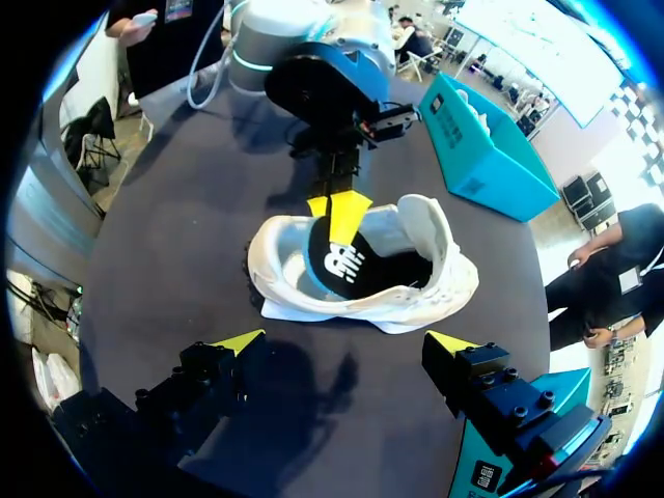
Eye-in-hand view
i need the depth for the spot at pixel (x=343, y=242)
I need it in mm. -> I'd estimate 160 mm.
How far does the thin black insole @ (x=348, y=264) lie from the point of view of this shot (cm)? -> 16.9 cm.
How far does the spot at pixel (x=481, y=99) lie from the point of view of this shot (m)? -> I'd say 0.450 m.
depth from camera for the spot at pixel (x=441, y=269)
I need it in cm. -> Maybe 12.8 cm.
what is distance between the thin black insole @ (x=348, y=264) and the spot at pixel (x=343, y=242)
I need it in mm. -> 19 mm
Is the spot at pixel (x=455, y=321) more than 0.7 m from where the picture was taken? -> no
